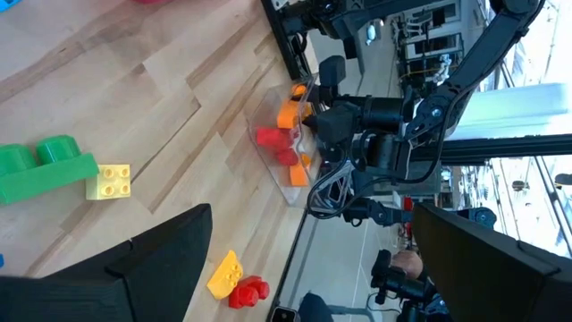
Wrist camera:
Between pixel [534, 206] and pixel [189, 25], the lens is nearest to pixel [189, 25].
Measured in 3D, the distance from pixel [534, 206] to pixel [523, 155] is 420.6 cm.
Measured from the camera, the closer of pixel [550, 47] and pixel [453, 159] is pixel [453, 159].
Given pixel [325, 284] and pixel [523, 155], the farther one from the lens is pixel [325, 284].
Pixel [10, 161] lies at roughly 20.1 cm from the camera.
distance from pixel [453, 159] to pixel [10, 161] is roughly 73.5 cm
